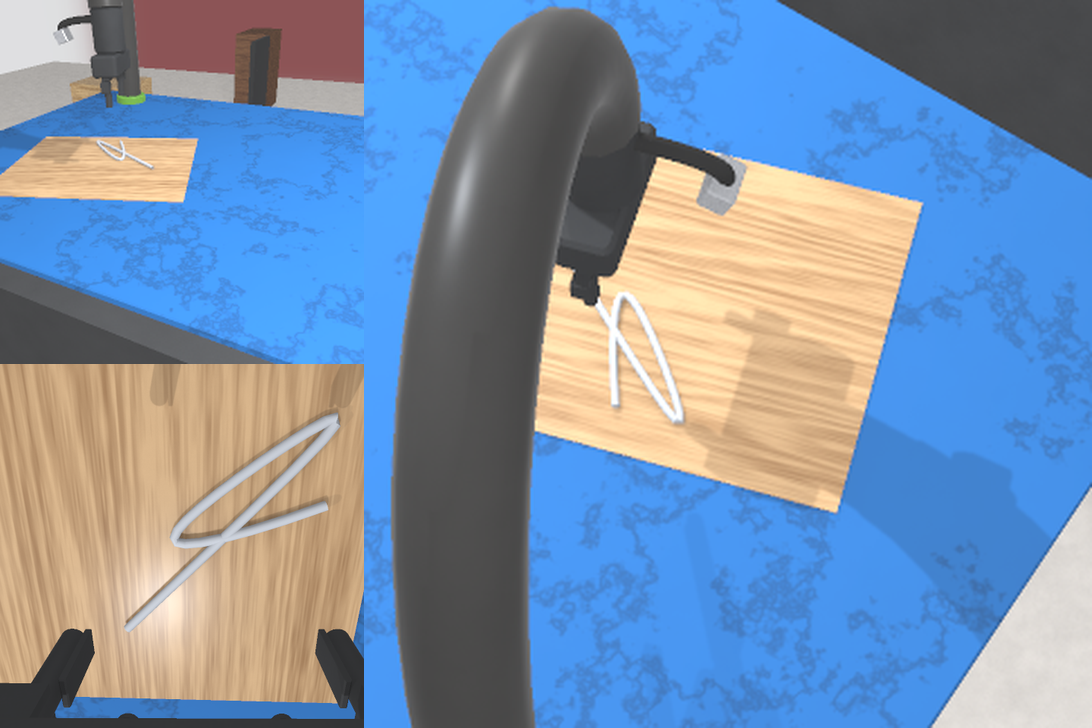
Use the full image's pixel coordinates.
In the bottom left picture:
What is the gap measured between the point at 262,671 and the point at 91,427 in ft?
0.75

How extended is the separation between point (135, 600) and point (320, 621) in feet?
0.48

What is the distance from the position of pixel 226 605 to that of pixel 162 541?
0.231 feet

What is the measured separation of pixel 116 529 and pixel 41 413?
87 mm

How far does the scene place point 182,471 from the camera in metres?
0.23

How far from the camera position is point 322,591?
0.850 feet

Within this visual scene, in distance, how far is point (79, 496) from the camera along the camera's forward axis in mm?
246

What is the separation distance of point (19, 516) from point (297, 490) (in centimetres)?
19.4

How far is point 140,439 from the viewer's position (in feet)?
0.75

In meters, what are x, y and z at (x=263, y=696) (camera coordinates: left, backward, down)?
(-0.071, -0.301, 0.130)

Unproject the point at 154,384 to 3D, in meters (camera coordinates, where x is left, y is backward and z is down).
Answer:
(0.016, -0.215, -0.098)

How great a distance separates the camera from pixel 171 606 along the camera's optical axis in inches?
10.78

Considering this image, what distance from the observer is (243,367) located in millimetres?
208

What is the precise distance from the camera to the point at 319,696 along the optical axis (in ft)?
0.97

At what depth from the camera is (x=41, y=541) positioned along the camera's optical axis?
261 mm

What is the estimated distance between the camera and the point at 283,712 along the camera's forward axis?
1.014 feet

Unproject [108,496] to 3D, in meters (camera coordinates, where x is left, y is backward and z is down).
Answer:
(0.051, -0.245, -0.034)
